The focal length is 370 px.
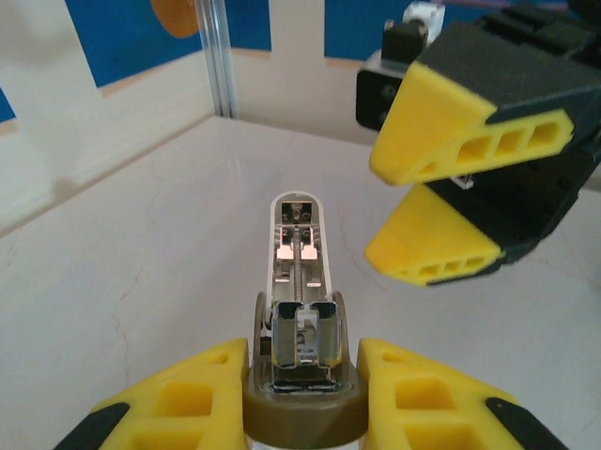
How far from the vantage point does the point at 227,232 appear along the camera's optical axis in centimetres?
48.1

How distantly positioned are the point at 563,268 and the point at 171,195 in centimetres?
51.9

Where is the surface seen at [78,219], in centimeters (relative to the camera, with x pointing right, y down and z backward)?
(-31.3, -0.6, -51.5)

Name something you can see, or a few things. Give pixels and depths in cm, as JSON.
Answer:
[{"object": "stapler", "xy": [300, 246], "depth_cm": 10.8}]

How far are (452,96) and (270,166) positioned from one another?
516 mm

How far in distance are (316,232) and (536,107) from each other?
0.247ft

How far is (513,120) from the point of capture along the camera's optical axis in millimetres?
110

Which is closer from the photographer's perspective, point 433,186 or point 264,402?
point 264,402

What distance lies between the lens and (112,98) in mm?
605

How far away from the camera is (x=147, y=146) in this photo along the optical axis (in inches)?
27.30

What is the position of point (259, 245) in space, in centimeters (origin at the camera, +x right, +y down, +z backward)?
(-5.1, 2.6, -45.8)

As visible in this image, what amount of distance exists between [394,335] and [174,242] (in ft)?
0.95

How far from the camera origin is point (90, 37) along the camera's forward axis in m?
0.55

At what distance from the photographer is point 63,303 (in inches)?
15.50

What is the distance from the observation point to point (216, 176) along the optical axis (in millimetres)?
594

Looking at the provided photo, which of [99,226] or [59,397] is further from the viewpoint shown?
[99,226]

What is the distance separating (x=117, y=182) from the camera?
593 millimetres

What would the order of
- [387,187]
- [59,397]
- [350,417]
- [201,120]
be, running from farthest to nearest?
[201,120]
[387,187]
[59,397]
[350,417]
